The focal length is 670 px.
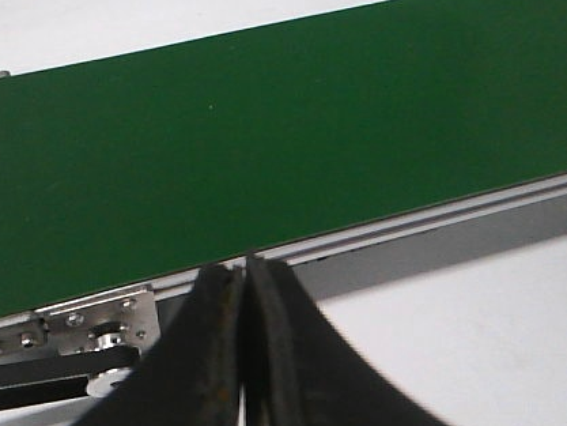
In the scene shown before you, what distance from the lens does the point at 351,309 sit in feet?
1.258

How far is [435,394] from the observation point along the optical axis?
36.1 cm

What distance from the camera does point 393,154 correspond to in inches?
14.04

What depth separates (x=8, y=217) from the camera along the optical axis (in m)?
0.324

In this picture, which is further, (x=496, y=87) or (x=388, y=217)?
(x=496, y=87)

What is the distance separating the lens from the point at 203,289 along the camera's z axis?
4.01 inches

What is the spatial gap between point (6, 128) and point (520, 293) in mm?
300

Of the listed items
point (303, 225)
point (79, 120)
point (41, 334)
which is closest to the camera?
point (41, 334)

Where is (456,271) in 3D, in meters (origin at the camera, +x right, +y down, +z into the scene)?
(0.099, 0.033, 0.400)

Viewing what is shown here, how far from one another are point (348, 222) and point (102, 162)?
0.429 feet

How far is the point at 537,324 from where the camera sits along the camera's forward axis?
0.386m

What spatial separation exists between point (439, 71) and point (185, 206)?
0.171 meters

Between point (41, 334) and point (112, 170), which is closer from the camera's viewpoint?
point (41, 334)

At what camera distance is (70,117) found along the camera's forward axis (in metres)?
0.361

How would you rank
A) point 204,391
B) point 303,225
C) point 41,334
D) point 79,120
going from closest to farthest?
1. point 204,391
2. point 41,334
3. point 303,225
4. point 79,120

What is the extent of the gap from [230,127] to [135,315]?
112 mm

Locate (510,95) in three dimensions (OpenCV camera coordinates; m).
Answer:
(0.128, -0.066, 0.385)

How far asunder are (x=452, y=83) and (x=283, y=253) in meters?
0.149

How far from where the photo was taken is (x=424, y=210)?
0.339 metres

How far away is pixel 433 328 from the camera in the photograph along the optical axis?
380 millimetres

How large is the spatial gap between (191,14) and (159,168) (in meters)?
0.214

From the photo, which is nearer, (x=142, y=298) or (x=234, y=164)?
(x=142, y=298)

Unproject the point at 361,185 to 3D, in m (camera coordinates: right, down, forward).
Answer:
(0.039, -0.014, 0.344)
